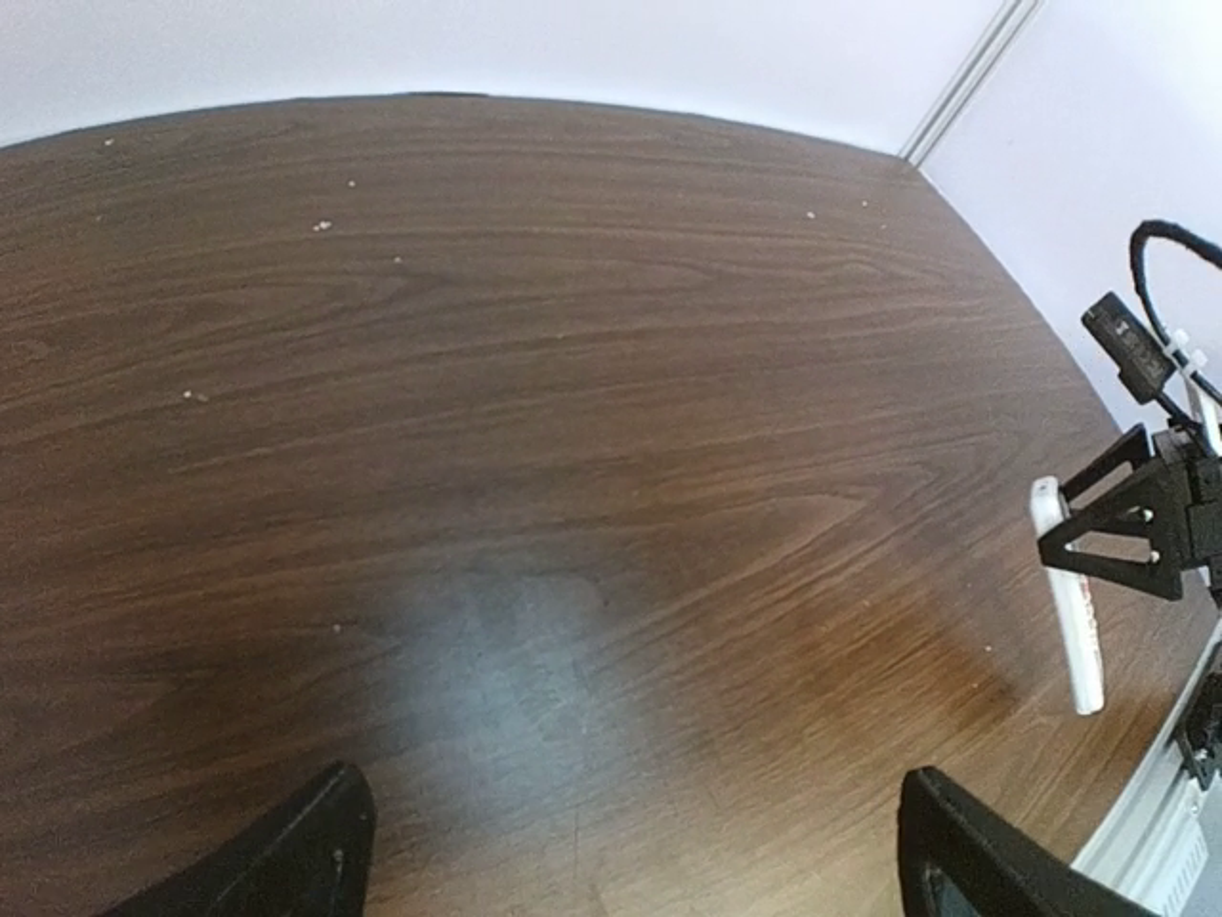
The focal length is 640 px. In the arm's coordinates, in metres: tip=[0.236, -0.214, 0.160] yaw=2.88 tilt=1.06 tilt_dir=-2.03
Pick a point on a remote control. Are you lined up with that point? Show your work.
Remote control: pixel (1075, 621)
Where the gripper would land, going straight down: (499, 834)
Offset right in the picture ~ 0.275 m
Offset up in the picture ~ 0.086 m
Picture right, in the arm's axes = (cos(yaw), sin(yaw)) = (cos(2.88), sin(2.88)) = (-0.966, 0.259)
Picture up, in the arm's axes = (-sin(yaw), cos(yaw)) = (-0.259, -0.966)
Move = offset right * picture right + offset up * picture up = 0.275 * (-0.966, 0.259) + 0.086 * (-0.259, -0.966) = (-0.288, -0.012) m
Goal = tip + move = (0.236, -0.214) + (-0.288, -0.012) = (-0.052, -0.226) m
Length of the move = sqrt((-0.288)**2 + (-0.012)**2) = 0.288 m
Lined up (within 0.02 m)? 0.288 >= 0.02, so no
